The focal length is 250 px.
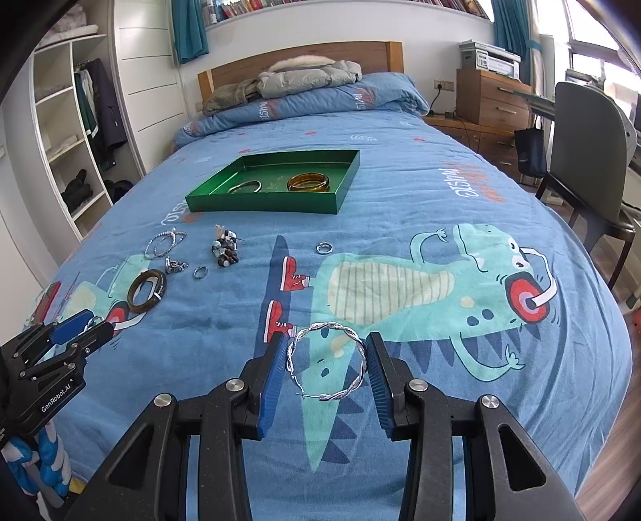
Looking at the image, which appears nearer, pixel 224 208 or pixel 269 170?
pixel 224 208

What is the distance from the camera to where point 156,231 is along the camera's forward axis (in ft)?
1.315

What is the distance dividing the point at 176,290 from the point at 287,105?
4.247 ft

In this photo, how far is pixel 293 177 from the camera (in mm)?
430

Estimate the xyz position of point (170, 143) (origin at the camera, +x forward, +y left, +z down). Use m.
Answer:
(1.440, 1.212, -1.008)

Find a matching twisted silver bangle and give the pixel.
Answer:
[333,326]

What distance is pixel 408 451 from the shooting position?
144 mm

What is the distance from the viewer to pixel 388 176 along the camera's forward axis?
1.443ft

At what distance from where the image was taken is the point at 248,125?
1.228 metres

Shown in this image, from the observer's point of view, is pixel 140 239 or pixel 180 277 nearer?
pixel 180 277

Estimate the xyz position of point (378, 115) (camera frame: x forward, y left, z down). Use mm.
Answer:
(1056, -267, -806)

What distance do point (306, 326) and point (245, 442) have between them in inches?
4.82

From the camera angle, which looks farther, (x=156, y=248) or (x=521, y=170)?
(x=521, y=170)

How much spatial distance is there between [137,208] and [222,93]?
108.0 centimetres

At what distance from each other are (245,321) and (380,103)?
1.404 metres

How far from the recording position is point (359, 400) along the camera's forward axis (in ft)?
0.589

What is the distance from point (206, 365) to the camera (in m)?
0.208

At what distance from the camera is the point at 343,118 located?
3.345ft
